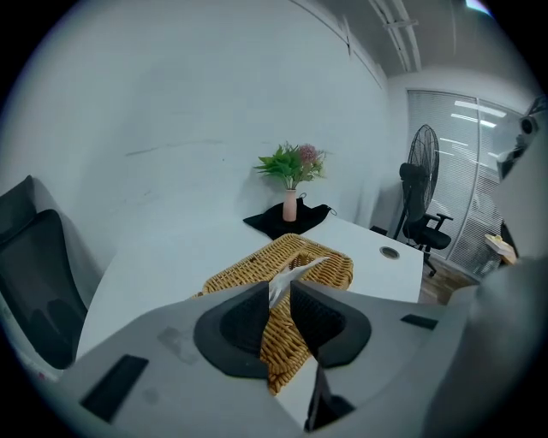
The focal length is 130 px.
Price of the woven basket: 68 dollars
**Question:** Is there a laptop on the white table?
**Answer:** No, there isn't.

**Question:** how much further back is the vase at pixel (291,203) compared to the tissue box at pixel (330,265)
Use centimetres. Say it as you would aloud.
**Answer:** thirty-four centimetres

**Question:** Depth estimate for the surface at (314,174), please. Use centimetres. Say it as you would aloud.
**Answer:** forty-nine centimetres

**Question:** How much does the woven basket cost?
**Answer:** 68 dollars

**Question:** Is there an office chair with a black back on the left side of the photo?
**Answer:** Yes, a black-backed chair stands at the left.

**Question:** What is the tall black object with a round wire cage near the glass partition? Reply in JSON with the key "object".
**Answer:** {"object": "fan"}

